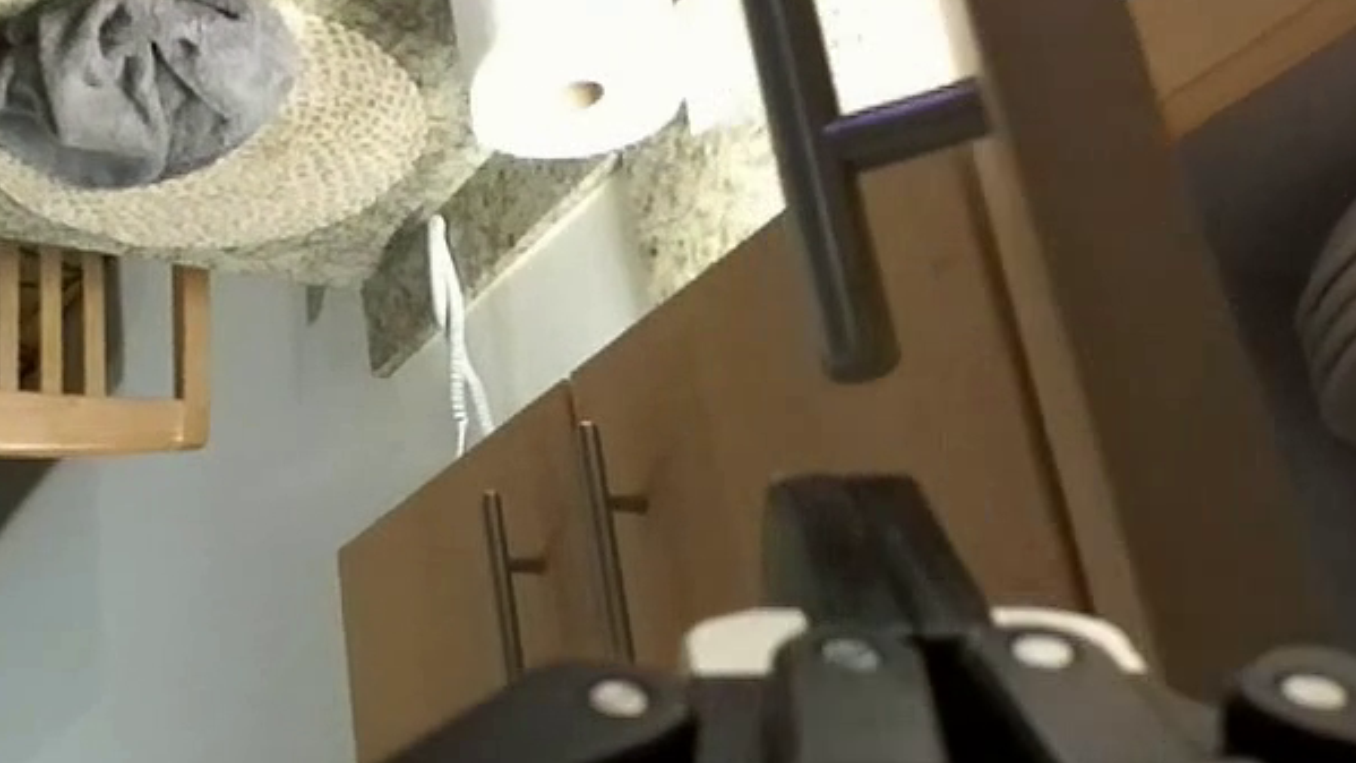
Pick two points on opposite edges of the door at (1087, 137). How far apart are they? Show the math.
Actual size: about 2.2 cm
Opposite edges: (981, 169), (1165, 115)
Size in the image = sqrt((1165 - 981)^2 + (169 - 115)^2) = 192 px
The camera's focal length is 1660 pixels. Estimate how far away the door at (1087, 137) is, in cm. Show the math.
Depth = focal length * actual size / size in the image = 1660 * 2.2 / 192 = 19.0 cm
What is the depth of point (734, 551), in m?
0.72
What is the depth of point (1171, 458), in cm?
18.1
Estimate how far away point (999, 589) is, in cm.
59.0
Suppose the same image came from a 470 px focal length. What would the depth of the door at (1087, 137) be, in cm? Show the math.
Depth = focal length * actual size / size in the image = 470 * 2.2 / 192 = 5.4 cm
